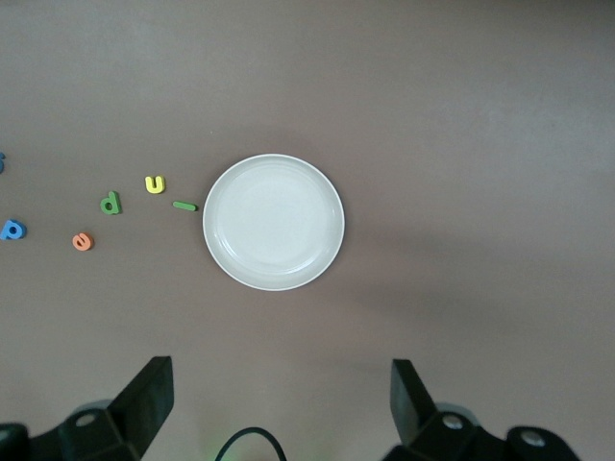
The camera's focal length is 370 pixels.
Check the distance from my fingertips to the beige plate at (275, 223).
Something like 0.390 meters.
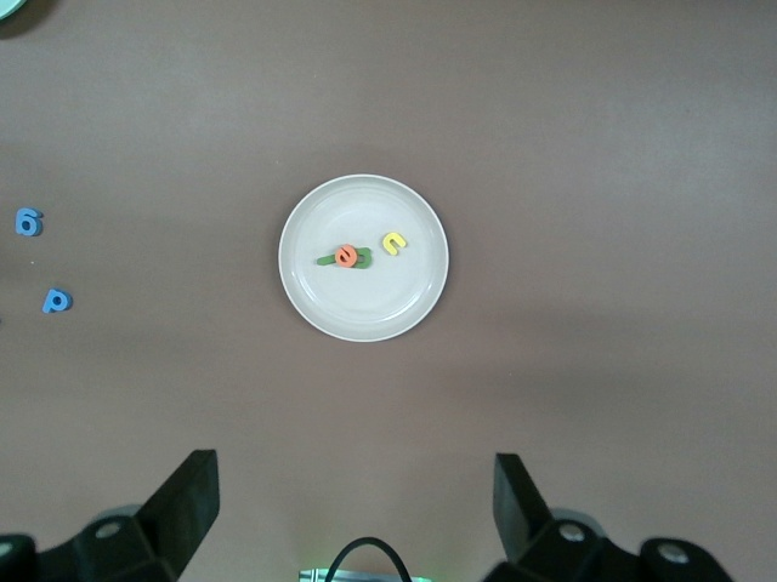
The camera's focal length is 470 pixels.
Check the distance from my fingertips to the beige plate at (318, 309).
Something like 0.422 meters.
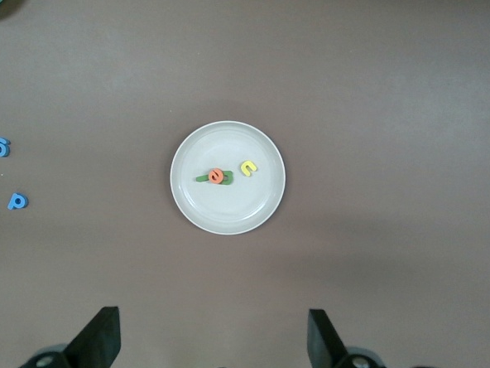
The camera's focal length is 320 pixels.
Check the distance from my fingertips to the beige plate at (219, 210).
Something like 0.422 meters.
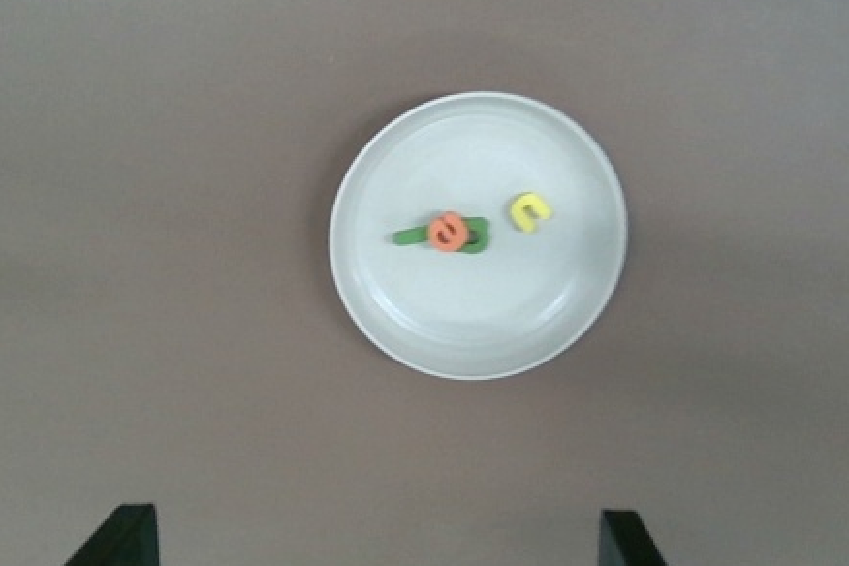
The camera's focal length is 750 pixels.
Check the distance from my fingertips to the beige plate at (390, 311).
Something like 0.367 meters.
